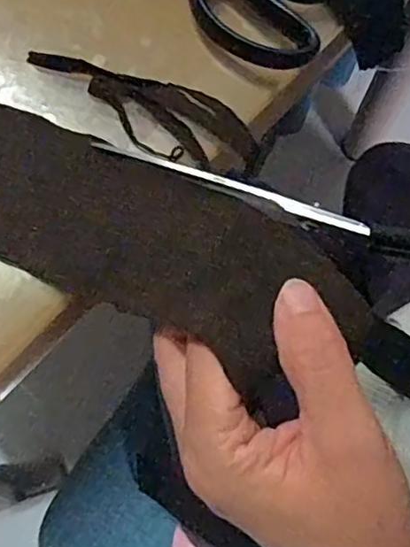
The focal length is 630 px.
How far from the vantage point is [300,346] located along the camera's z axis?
0.197 meters

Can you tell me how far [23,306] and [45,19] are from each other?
14.0 centimetres

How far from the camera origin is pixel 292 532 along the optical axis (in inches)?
8.02

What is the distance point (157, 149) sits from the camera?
28.3 cm

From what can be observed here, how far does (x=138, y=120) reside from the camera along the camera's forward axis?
0.937ft

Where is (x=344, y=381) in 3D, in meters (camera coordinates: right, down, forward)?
(0.042, 0.032, 0.195)

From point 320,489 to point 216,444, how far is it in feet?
0.112

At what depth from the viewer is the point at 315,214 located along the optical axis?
0.249 metres

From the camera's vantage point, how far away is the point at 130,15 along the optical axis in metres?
0.302

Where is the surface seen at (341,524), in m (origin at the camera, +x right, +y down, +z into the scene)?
(0.041, 0.076, 0.198)

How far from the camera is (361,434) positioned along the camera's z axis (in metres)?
0.196

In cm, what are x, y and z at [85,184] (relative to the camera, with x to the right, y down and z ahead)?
(-5.3, -4.0, 27.2)

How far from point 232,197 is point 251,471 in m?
0.108

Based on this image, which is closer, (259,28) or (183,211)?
(183,211)

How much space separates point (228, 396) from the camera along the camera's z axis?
0.203 meters

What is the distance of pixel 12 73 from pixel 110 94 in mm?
48

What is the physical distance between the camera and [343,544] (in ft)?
0.656

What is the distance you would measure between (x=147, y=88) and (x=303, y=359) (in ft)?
0.508

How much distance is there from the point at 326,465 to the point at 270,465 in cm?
1.8
